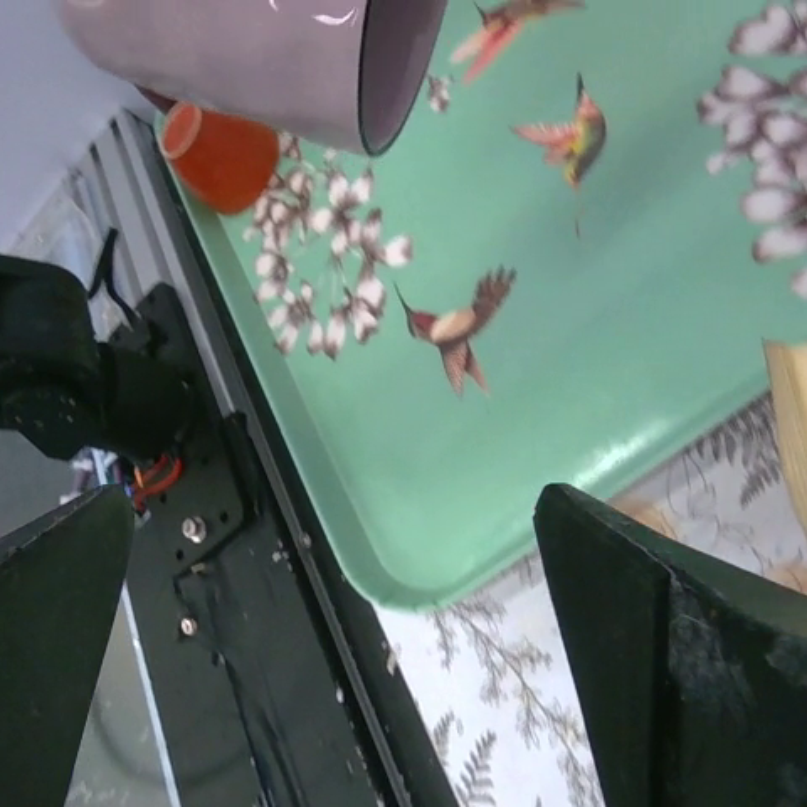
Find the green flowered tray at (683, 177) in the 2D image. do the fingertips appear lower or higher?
lower

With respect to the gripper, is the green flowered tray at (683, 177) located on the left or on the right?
right

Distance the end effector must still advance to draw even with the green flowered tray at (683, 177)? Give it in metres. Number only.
0.184

